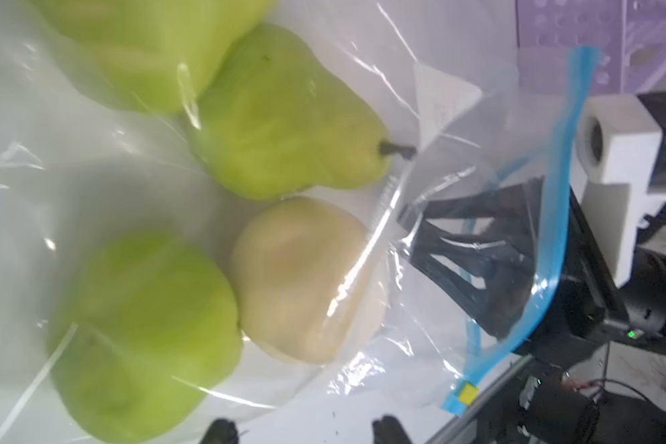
Pushing the green pear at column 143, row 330 from its left side in the image, would it travel toward the edge or the middle of the photo?
Answer:
the middle
Is nudging the green pear to the right in the camera frame the way to close the gap between it and the gripper?
Answer:
yes
